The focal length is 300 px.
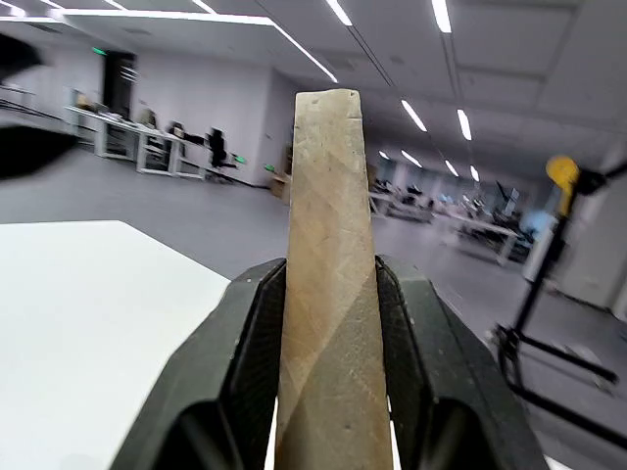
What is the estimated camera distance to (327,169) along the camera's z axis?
10.4 centimetres

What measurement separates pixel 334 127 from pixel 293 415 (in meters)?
0.095

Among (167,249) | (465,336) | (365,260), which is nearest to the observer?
(465,336)

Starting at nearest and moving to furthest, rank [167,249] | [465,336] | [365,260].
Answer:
1. [465,336]
2. [365,260]
3. [167,249]

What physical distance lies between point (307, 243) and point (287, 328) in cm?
2.6

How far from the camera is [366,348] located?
7.8 centimetres

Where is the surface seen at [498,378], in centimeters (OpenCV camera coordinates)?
(3.2, 2.4, 5.6)

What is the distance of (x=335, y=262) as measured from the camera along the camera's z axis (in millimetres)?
88

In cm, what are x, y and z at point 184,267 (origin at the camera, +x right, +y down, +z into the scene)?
(-28.7, 3.8, 59.9)

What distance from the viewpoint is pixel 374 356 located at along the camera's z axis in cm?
7.7

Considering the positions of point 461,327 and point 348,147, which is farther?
point 348,147

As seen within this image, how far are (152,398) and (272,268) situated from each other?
4.0 cm

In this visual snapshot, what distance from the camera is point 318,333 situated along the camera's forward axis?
3.14 inches

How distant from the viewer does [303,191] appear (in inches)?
3.97

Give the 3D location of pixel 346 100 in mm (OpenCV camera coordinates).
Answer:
(7, -57, 115)

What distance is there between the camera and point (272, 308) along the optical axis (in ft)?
0.251

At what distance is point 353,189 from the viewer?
10.0cm

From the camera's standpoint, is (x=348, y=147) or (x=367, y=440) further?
(x=348, y=147)

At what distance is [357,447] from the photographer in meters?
0.070

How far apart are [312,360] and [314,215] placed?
1.74 inches

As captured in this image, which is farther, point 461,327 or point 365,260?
point 365,260
